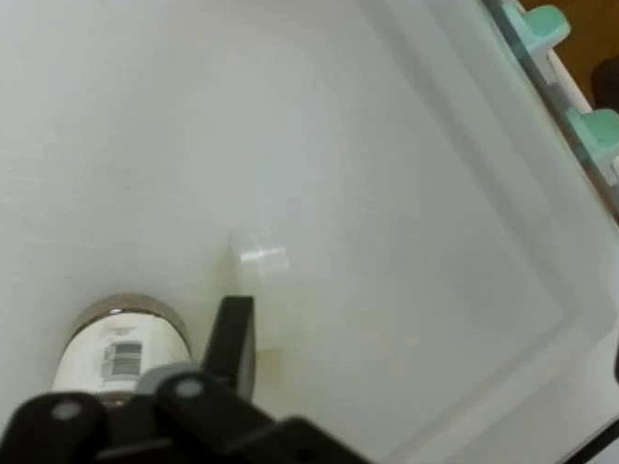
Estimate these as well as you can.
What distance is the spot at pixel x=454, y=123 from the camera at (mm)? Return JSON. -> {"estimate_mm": 260}
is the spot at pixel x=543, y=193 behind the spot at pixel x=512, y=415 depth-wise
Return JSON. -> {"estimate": false}
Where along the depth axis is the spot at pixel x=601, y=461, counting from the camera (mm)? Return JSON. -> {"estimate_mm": 362}
